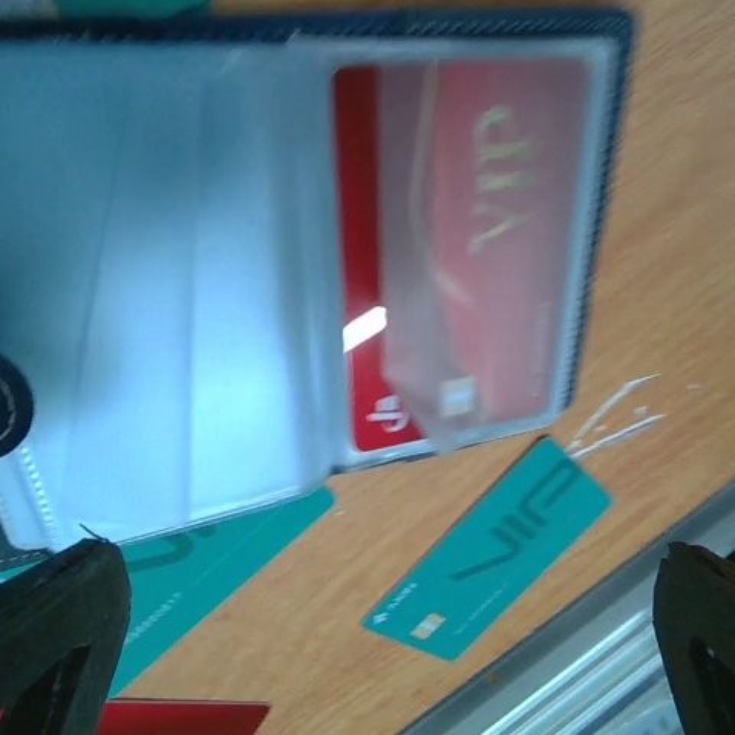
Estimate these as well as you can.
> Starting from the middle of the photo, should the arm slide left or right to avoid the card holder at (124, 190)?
right
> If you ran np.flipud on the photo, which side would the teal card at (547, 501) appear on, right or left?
right
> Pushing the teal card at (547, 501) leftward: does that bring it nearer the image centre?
yes
